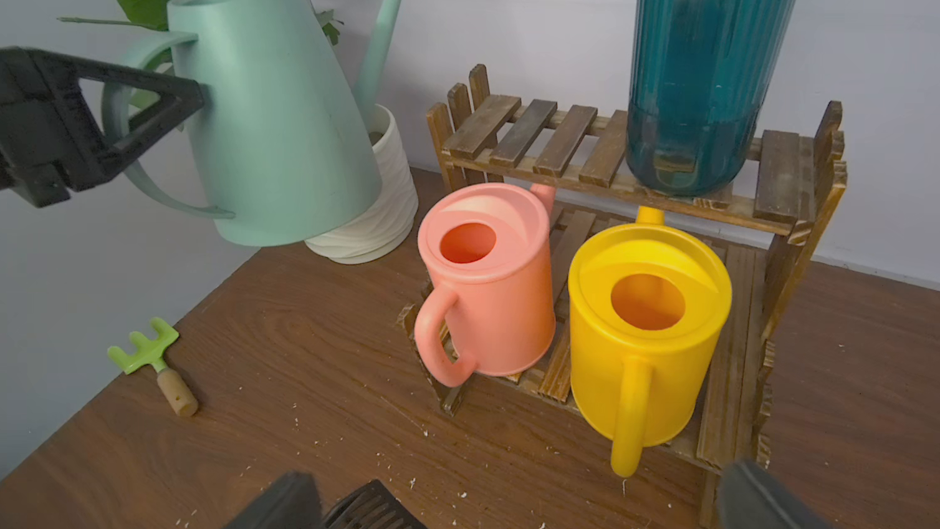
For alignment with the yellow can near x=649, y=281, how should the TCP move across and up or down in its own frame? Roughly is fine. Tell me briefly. It's 9cm to the right and 4cm down.
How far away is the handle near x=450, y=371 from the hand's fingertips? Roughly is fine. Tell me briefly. 22cm, roughly.
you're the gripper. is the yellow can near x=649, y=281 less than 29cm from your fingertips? Yes
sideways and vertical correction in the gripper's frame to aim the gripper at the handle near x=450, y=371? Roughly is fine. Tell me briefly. Move the gripper 4cm to the left and 13cm down.
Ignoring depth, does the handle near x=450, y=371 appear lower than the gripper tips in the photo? No.
